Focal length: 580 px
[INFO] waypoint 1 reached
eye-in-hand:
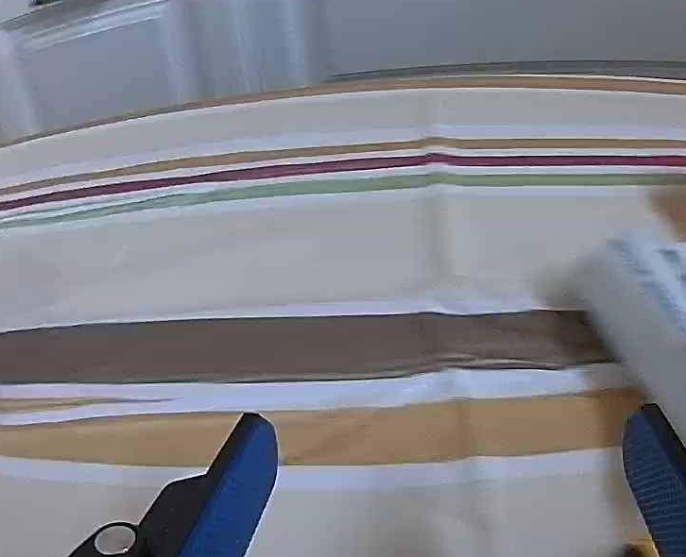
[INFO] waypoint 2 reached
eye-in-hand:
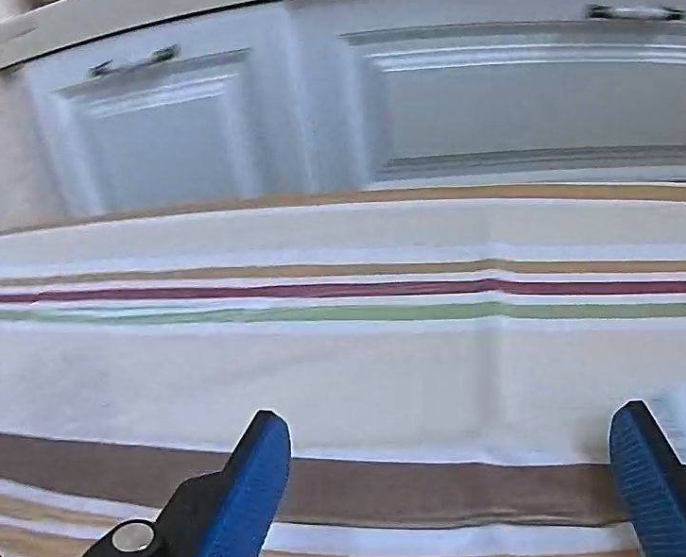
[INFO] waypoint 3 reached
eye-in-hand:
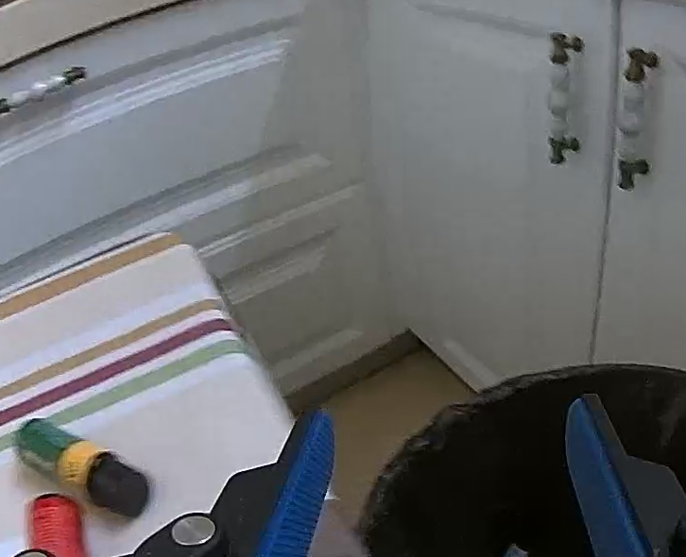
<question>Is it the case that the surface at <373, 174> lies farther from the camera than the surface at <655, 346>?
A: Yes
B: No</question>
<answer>A</answer>
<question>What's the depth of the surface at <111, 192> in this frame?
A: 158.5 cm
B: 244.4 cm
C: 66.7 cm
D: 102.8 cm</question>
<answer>C</answer>
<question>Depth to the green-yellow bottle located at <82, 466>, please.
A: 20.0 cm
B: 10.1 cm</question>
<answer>A</answer>
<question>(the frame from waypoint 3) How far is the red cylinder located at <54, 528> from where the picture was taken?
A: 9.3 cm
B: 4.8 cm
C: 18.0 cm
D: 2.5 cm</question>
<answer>C</answer>
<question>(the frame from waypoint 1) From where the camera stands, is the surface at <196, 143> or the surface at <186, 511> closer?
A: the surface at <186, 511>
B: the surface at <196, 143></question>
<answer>A</answer>
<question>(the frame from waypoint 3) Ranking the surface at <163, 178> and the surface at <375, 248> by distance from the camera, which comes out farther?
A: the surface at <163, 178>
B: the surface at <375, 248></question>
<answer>B</answer>
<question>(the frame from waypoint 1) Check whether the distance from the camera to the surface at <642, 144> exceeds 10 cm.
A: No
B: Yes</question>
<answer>B</answer>
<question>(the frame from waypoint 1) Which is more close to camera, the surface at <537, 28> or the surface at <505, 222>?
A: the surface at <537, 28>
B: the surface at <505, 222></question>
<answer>B</answer>
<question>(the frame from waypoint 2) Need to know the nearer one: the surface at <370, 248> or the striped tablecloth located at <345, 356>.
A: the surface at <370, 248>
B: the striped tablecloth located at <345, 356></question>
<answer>B</answer>
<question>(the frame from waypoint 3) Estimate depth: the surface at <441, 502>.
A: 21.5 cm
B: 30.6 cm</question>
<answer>B</answer>
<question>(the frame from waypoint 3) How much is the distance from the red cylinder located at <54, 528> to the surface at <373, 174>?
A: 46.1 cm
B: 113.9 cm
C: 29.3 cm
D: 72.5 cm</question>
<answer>D</answer>
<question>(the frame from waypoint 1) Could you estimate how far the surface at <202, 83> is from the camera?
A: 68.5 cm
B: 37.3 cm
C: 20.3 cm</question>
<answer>A</answer>
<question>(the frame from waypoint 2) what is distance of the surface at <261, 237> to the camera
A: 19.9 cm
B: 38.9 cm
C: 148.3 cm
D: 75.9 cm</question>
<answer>B</answer>
